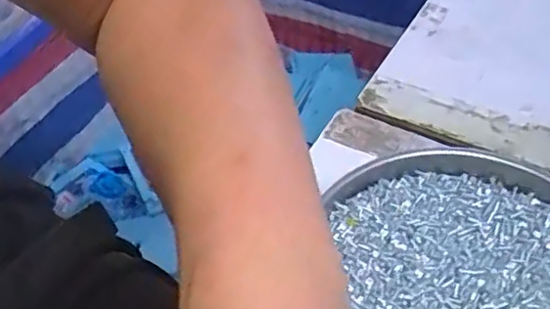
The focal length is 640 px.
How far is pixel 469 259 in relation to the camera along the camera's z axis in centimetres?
29.0

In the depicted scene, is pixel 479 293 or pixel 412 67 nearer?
pixel 479 293

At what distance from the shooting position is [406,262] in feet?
0.94

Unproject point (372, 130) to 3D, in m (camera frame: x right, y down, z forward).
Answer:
(0.054, -0.013, 0.361)

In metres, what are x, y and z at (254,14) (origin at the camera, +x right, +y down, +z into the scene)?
(-0.009, -0.062, 0.287)

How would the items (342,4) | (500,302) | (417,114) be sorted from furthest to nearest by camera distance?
(342,4)
(417,114)
(500,302)

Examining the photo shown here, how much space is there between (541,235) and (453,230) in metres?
0.04

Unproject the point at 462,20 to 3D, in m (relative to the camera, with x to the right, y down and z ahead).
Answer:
(0.120, -0.086, 0.419)

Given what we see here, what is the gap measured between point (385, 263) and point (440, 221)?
1.41 inches

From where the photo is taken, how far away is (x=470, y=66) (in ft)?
1.27

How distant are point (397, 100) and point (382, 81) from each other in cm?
1.7

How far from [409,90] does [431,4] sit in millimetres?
88

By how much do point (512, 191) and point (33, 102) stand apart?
0.78 m

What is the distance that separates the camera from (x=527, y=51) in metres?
0.40

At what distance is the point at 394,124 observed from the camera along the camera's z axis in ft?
1.18

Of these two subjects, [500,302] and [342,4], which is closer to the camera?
[500,302]

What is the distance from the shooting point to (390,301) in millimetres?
278

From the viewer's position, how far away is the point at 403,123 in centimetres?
35.9

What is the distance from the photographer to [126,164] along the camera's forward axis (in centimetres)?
97.5

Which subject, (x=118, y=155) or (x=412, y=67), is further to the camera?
(x=118, y=155)

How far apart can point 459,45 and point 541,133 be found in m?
0.08

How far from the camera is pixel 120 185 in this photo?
3.307 feet

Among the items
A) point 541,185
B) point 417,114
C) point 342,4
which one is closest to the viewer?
point 541,185
